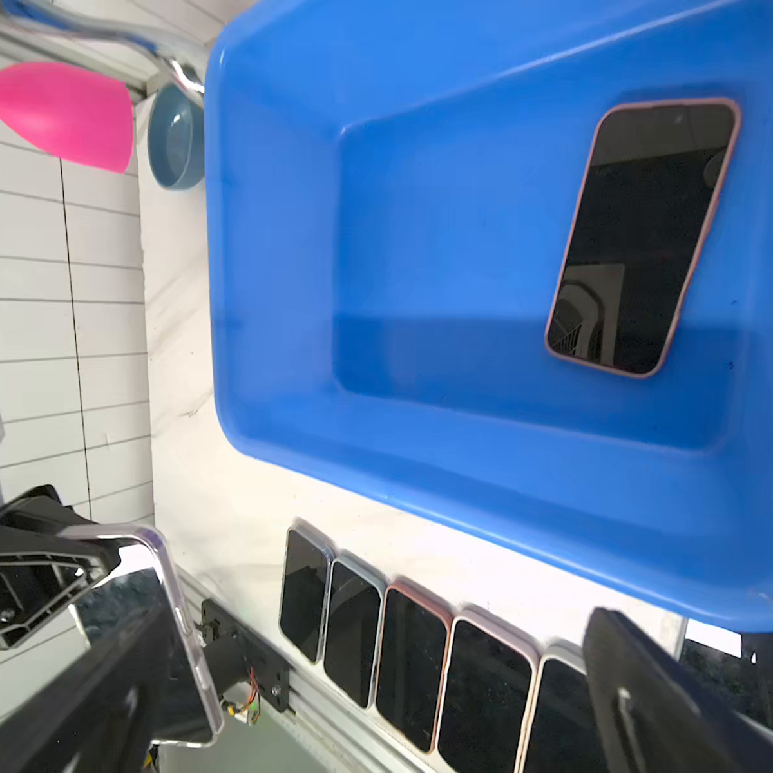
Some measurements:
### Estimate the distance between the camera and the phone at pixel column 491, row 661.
The camera is 36.8 cm from the phone at pixel column 491, row 661.

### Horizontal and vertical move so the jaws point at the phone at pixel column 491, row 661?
The offset is 9.3 cm right and 27.1 cm down.

